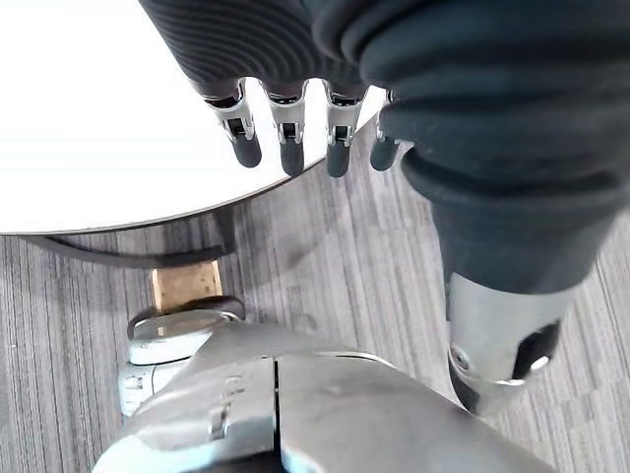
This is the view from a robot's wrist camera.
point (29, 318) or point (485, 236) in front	Point (485, 236).
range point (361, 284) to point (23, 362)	686 mm.
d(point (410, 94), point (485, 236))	35 mm.
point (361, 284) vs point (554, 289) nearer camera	Point (554, 289).
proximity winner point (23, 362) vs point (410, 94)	Point (410, 94).
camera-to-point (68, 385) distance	566 mm.
